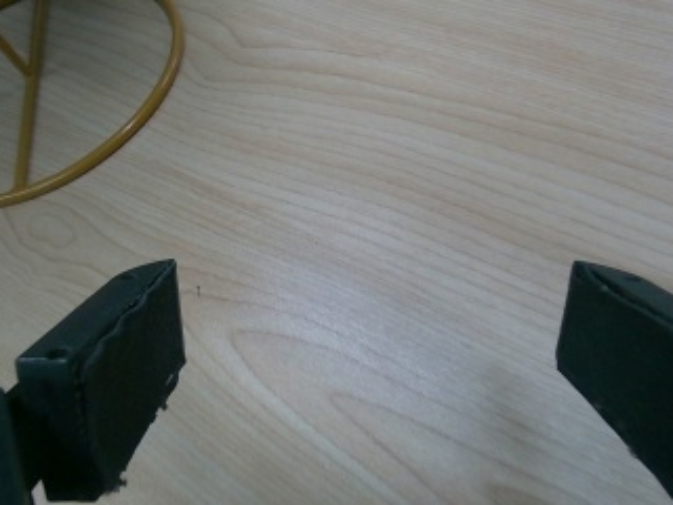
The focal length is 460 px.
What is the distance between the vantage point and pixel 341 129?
191mm

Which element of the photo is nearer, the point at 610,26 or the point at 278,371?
the point at 278,371

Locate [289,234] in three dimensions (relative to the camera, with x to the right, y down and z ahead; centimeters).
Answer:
(-1.8, -0.7, 17.2)

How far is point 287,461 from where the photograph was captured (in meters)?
0.137

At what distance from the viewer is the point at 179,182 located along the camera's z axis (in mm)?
190

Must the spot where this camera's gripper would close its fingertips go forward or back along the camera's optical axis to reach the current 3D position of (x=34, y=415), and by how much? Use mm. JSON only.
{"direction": "back", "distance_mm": 52}

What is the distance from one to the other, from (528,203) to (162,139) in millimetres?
155

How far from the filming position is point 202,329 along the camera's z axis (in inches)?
6.31

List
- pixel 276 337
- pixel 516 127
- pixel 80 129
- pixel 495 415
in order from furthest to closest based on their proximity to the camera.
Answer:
1. pixel 80 129
2. pixel 516 127
3. pixel 276 337
4. pixel 495 415

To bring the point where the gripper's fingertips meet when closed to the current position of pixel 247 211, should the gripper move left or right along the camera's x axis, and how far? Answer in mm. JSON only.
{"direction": "left", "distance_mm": 42}

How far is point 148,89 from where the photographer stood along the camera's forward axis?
0.218m

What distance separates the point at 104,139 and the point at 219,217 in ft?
0.250

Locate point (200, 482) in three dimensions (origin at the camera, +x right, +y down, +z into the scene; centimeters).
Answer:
(-4.1, 7.0, 13.8)

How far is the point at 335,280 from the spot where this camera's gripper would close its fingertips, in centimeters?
4.9

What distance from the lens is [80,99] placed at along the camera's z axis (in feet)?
0.726

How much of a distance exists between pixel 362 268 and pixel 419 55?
106mm

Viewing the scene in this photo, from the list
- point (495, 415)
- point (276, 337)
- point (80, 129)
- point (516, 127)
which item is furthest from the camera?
point (80, 129)

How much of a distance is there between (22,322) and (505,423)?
0.175m

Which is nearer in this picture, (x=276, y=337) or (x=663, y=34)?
(x=276, y=337)

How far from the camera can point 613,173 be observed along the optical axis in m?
0.164

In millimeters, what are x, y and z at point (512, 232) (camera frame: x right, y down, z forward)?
(61, -7, 160)

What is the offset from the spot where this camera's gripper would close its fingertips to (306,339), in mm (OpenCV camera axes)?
(-17, 23, 41)

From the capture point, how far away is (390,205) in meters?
0.172

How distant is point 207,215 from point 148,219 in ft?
0.083

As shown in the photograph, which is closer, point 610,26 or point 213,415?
point 213,415

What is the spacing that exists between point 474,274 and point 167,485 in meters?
0.119

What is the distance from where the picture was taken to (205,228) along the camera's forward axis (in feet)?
0.585
